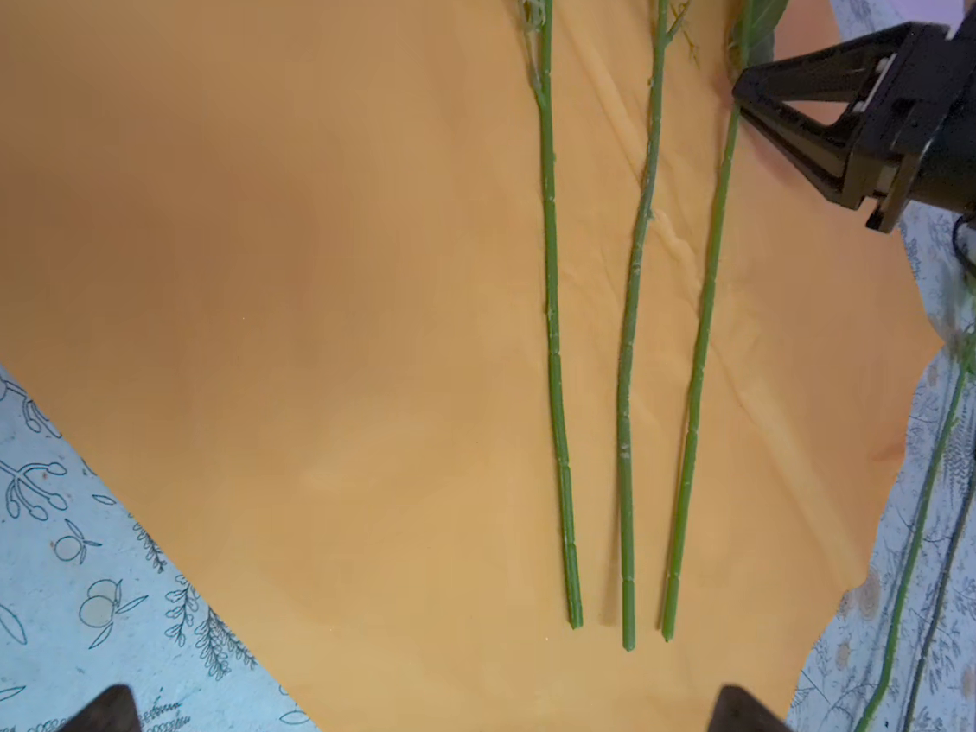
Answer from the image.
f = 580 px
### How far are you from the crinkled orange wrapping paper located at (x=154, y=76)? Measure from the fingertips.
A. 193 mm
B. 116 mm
A.

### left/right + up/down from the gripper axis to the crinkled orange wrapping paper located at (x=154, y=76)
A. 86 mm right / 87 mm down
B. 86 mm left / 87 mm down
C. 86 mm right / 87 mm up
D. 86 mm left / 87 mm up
D.

